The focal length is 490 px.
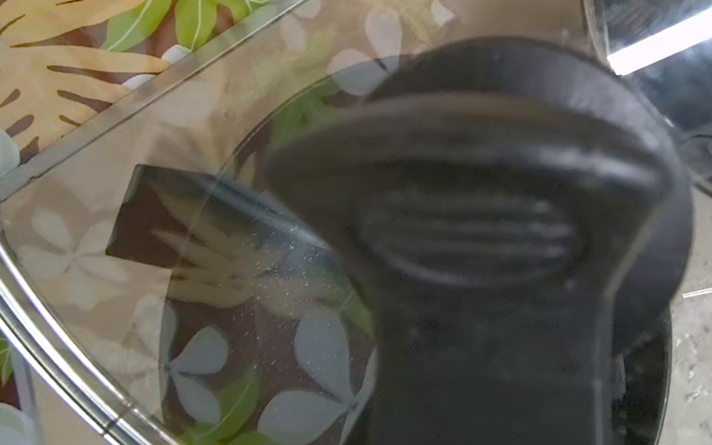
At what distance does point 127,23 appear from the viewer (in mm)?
485

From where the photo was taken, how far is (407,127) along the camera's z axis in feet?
0.200

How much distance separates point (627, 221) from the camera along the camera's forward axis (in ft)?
0.190

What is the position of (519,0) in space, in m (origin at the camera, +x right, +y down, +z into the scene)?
(0.140, -0.181, 0.387)

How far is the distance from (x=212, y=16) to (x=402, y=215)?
1.664 feet

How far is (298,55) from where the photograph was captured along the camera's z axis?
0.466m

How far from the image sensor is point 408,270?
6.8cm

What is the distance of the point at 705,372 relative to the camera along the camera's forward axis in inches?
11.94

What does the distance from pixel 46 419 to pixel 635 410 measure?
0.459 meters

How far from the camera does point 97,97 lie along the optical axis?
0.551 meters

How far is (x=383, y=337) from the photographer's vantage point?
0.073 meters

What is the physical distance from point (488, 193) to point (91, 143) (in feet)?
1.831

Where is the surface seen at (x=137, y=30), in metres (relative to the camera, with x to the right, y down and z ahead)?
(-0.194, -0.170, 0.496)

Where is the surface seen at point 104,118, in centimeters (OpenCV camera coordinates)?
(-24.1, -10.4, 56.1)

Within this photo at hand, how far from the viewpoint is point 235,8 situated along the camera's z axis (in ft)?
1.676
